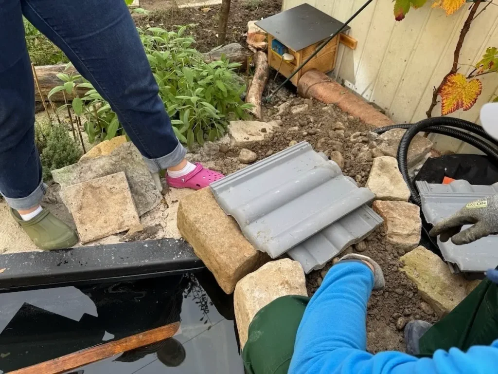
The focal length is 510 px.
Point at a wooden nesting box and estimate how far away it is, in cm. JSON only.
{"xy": [302, 40], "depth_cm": 236.9}
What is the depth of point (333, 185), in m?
1.765
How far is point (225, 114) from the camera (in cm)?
218.1
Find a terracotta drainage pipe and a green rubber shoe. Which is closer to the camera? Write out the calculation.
Terracotta drainage pipe: at (340, 98), depth ≈ 233.9 cm
Green rubber shoe: at (47, 231), depth ≈ 173.2 cm
Comparison: 173.2 < 233.9
Closer to the camera: green rubber shoe
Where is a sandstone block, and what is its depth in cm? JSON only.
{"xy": [216, 239], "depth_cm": 164.6}
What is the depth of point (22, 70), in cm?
145.9
